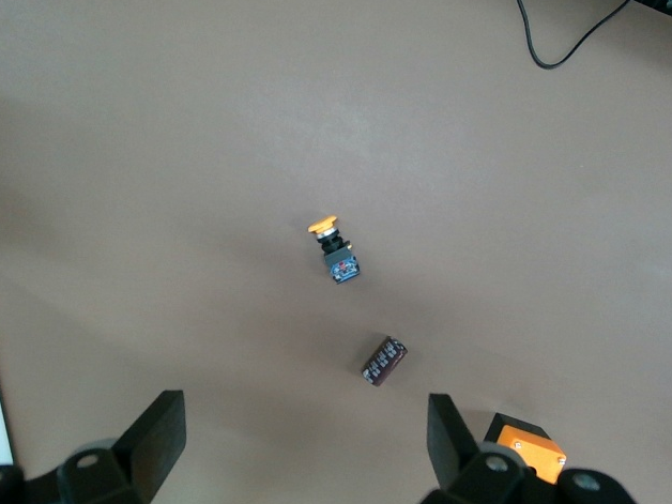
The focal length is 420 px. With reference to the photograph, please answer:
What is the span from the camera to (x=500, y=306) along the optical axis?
0.543 metres

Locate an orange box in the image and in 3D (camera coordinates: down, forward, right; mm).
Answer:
[524, 444], at (238, 506, 233)

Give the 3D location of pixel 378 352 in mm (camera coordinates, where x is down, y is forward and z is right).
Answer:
(132, 542, 55)

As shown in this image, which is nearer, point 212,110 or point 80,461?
point 80,461

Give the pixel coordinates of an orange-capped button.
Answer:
[335,249]

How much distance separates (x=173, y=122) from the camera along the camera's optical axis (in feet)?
1.699

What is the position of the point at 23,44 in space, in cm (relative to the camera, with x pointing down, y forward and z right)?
(-25.6, 50.8, -38.5)

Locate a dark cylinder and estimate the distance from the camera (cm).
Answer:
[384,360], 53.2 cm

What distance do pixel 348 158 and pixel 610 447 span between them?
0.536 metres

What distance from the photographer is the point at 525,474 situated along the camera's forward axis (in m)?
0.104

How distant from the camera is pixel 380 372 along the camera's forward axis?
53.1 centimetres

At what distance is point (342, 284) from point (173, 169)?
10.27 inches

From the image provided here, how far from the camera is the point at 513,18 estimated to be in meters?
0.495

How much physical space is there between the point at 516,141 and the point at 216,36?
39.2 cm

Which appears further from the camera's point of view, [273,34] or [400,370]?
[400,370]

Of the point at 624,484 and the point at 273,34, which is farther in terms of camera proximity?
the point at 624,484

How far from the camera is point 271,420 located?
22.43 inches

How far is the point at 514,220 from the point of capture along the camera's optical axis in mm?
528

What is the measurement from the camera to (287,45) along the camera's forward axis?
503mm

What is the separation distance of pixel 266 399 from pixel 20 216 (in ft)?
1.323
